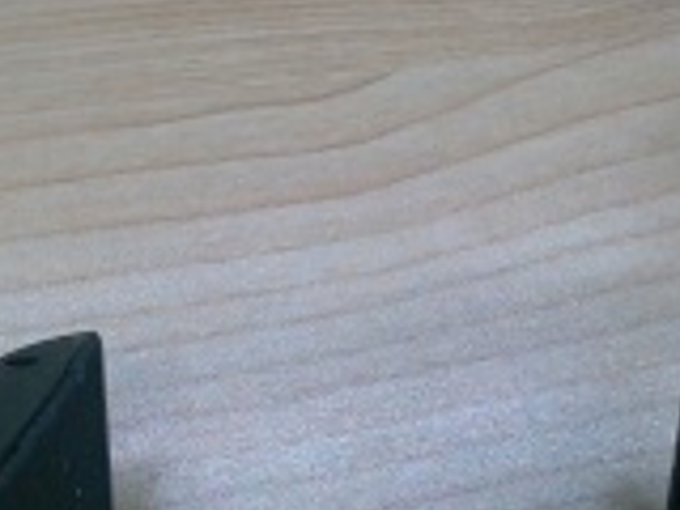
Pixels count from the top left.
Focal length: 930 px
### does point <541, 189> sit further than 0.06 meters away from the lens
yes

